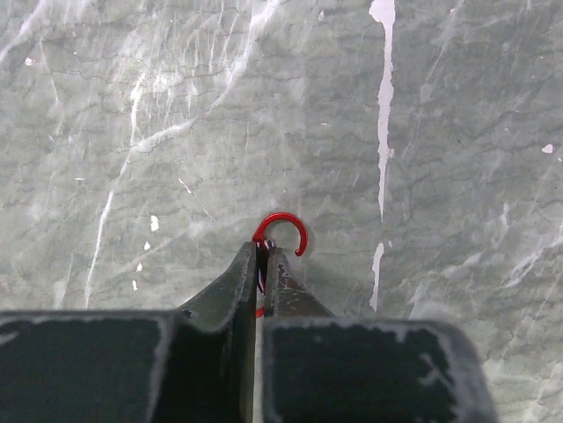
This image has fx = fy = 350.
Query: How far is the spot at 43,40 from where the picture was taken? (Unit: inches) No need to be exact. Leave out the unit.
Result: 6
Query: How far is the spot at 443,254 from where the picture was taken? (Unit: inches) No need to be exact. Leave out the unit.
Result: 6
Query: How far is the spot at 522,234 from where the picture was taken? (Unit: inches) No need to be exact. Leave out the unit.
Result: 6
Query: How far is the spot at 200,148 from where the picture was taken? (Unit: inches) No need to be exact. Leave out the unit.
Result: 6
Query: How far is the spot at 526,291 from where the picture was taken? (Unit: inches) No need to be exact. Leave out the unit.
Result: 6
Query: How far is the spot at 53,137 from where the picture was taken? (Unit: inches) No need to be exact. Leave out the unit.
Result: 6
